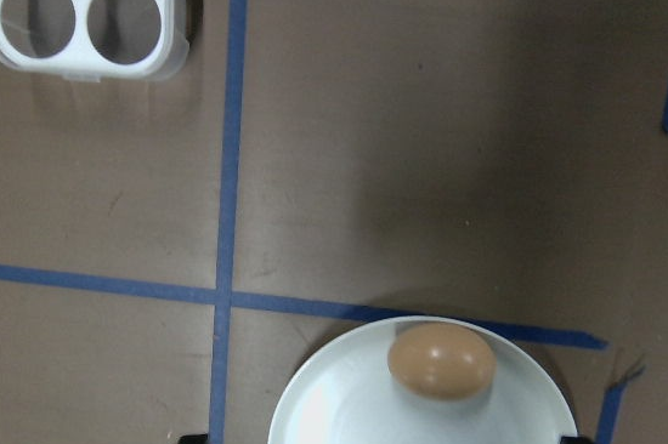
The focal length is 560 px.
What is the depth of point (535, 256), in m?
0.321
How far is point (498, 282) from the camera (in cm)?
32.6
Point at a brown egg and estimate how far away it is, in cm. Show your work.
Pixel: (441, 360)
Opposite edges: (389, 360), (494, 360)
Size in pixels = 494 - 389 = 105 px
Physical size: about 5.7 cm
Depth = focal length * physical size / size in pixels = 560 * 5.7 / 105 = 30.4 cm
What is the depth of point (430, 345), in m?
0.304
